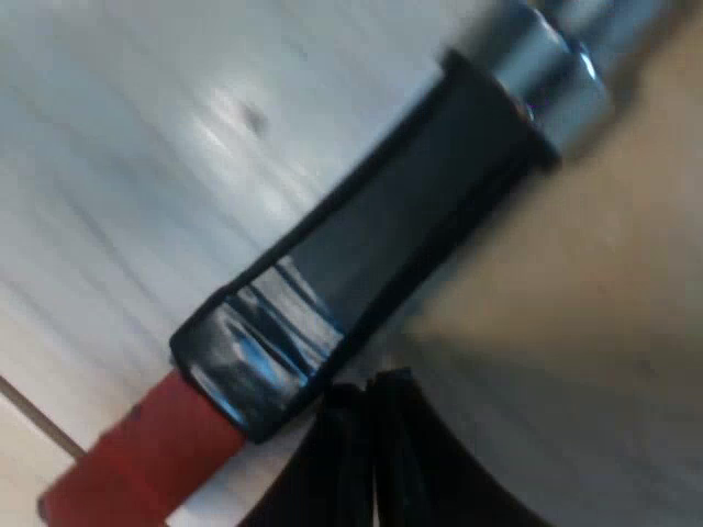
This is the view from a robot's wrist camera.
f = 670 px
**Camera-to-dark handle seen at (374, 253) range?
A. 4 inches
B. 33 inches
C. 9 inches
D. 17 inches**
A. 4 inches

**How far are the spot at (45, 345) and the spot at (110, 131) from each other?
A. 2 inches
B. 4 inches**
A. 2 inches

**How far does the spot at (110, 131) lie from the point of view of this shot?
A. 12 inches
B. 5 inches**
B. 5 inches

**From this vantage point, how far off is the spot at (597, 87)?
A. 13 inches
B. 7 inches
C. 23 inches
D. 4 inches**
D. 4 inches

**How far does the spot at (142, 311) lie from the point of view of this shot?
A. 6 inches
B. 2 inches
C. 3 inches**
A. 6 inches

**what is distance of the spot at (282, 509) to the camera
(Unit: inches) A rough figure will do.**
3 inches.

